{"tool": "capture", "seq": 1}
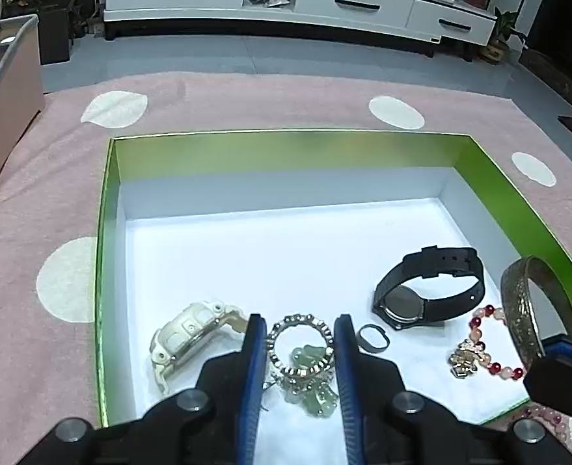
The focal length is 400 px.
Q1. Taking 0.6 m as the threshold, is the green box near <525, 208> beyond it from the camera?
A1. No

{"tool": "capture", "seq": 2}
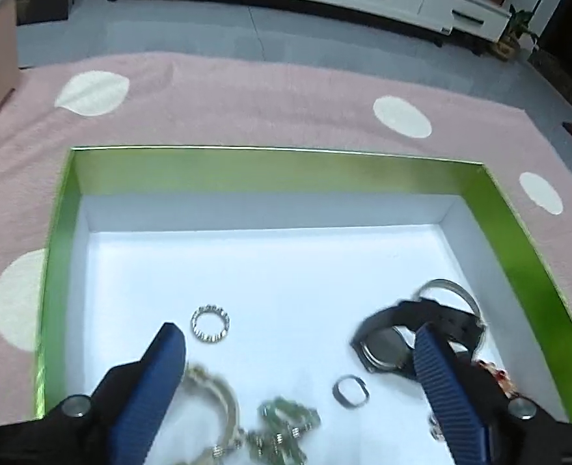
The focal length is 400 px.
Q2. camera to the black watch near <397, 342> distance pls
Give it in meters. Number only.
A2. 0.235

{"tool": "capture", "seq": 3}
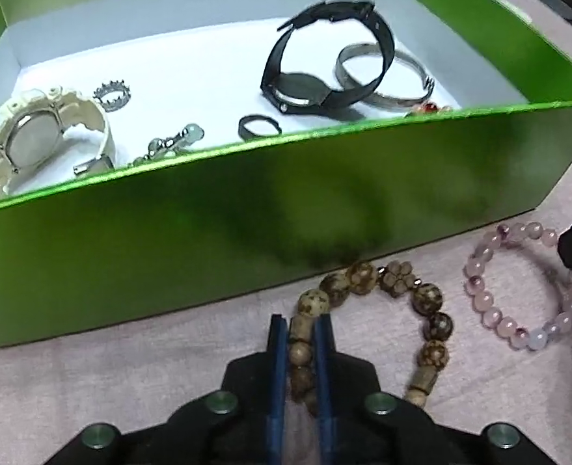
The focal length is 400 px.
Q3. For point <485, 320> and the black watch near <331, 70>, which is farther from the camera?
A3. black watch near <331, 70>

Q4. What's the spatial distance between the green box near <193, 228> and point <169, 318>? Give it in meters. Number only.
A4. 0.052

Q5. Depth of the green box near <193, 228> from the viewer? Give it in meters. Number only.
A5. 0.100

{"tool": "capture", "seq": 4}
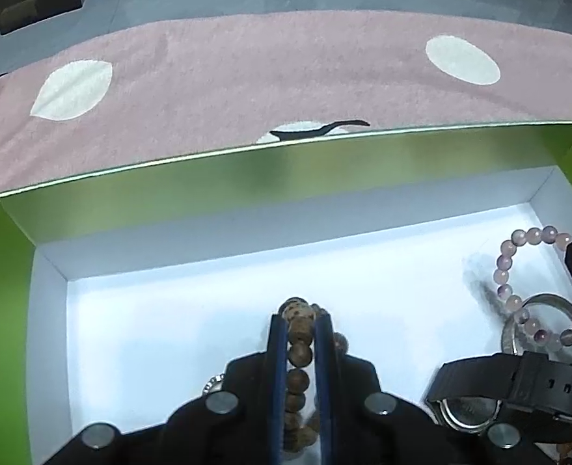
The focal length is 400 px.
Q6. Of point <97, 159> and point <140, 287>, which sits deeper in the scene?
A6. point <97, 159>

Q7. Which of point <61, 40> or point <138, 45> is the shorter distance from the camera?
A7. point <138, 45>

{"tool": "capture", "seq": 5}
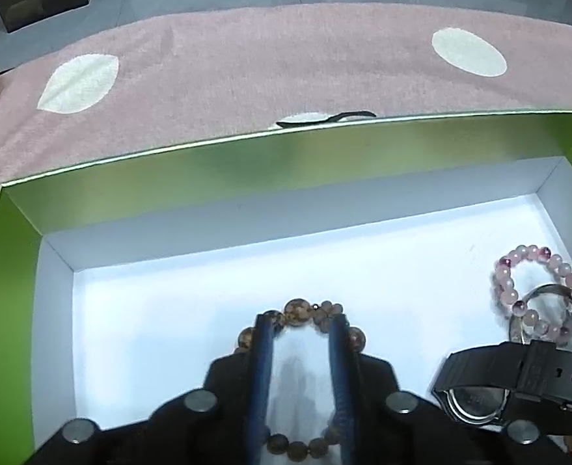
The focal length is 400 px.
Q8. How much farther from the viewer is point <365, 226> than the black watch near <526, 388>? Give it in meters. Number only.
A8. 0.088

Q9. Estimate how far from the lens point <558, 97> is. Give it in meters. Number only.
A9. 0.274

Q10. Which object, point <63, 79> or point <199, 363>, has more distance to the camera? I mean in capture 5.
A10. point <63, 79>

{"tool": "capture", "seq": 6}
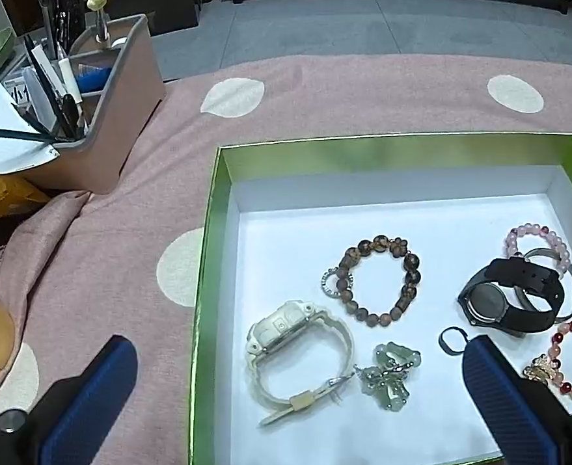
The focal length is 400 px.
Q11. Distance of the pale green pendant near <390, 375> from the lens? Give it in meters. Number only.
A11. 0.224

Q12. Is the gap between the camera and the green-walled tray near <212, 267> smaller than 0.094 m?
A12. No

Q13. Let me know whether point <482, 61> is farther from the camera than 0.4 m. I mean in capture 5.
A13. No

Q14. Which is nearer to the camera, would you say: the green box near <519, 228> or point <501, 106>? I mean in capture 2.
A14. green box near <519, 228>

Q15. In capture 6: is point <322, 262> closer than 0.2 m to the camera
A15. No

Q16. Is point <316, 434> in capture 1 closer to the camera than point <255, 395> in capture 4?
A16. No

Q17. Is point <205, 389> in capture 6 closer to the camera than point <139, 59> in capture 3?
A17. Yes

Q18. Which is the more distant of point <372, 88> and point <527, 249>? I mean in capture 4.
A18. point <372, 88>

